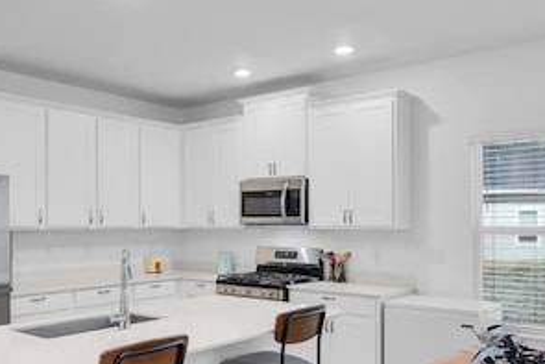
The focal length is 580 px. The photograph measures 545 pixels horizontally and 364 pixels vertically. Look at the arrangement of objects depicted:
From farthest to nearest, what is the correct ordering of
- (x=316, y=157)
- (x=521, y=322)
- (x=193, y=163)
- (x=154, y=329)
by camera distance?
(x=193, y=163) → (x=316, y=157) → (x=521, y=322) → (x=154, y=329)

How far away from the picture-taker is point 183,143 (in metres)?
6.37

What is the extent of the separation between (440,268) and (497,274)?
446mm

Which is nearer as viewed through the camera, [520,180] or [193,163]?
[520,180]

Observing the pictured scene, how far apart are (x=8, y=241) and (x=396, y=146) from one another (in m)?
3.06

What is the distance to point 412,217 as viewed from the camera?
4.92 metres

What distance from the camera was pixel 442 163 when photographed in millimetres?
4806

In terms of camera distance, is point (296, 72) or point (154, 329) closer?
point (154, 329)

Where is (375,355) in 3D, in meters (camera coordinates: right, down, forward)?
(0.79, 1.34, 4.45)

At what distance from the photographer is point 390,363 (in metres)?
4.42

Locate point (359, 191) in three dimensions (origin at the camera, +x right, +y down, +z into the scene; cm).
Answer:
(73, 8, 492)

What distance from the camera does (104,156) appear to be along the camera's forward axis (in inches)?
220

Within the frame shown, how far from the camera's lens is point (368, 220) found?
191 inches

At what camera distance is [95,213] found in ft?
17.9

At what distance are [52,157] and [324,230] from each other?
2.53m

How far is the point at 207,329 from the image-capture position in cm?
286

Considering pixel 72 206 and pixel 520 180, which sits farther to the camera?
pixel 72 206

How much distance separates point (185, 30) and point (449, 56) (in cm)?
214

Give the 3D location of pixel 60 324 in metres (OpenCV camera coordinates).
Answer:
(-1.11, 0.74, 3.01)

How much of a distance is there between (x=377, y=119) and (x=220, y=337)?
271 cm

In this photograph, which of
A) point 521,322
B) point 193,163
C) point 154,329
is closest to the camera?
point 154,329

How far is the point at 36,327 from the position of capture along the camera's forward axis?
2.92m

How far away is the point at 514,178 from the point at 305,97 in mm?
1893
